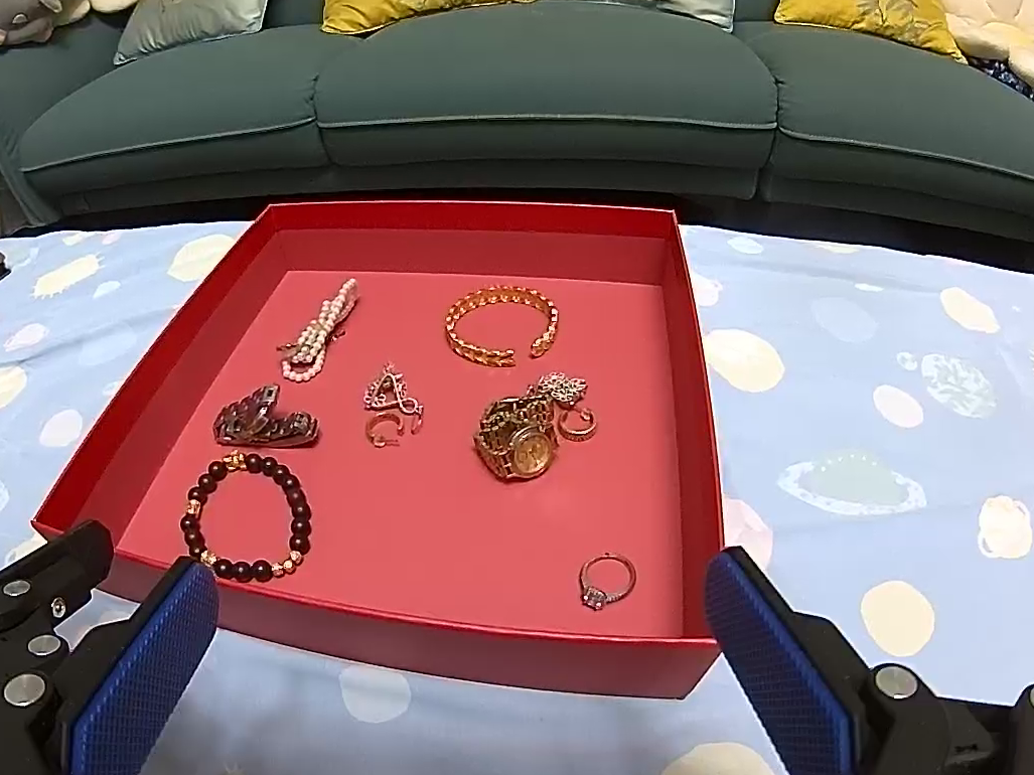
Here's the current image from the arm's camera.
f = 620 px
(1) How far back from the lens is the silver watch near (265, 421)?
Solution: approx. 10.4 inches
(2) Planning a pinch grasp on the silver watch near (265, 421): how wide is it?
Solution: approx. 1.1 inches
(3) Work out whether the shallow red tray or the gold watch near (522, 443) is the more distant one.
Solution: the gold watch
